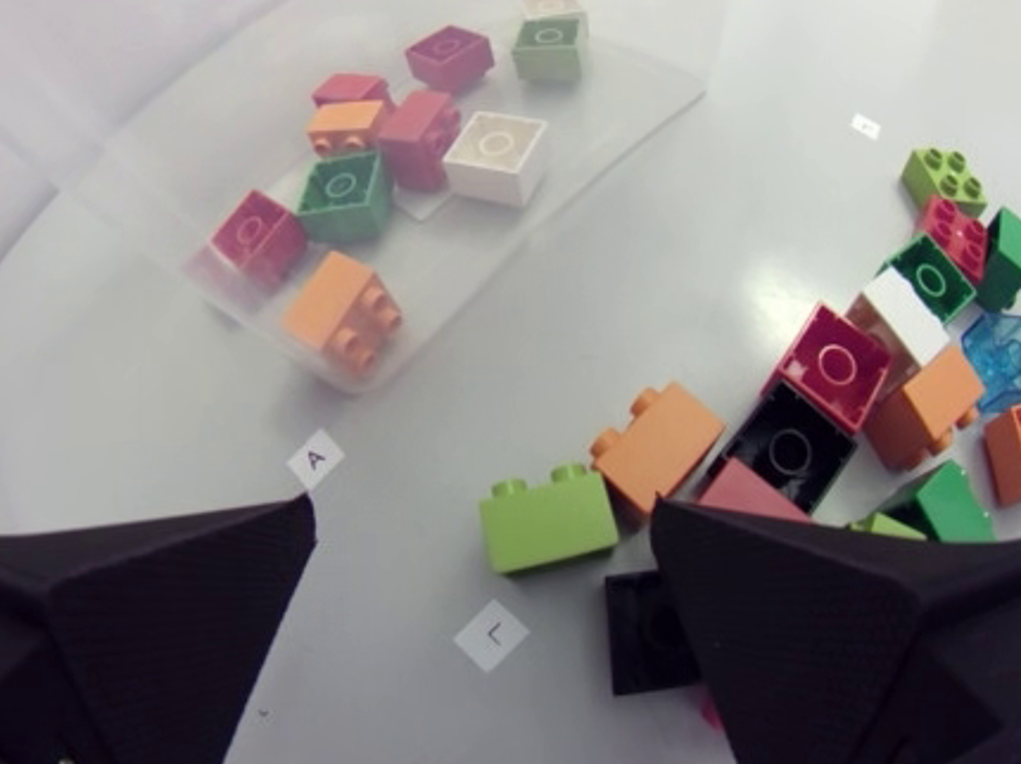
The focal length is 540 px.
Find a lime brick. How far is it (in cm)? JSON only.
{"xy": [547, 520], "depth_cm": 12.6}
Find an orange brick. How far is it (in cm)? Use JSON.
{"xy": [658, 442], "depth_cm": 12.9}
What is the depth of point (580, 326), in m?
0.182
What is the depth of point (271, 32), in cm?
7.1
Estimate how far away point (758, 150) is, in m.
0.201
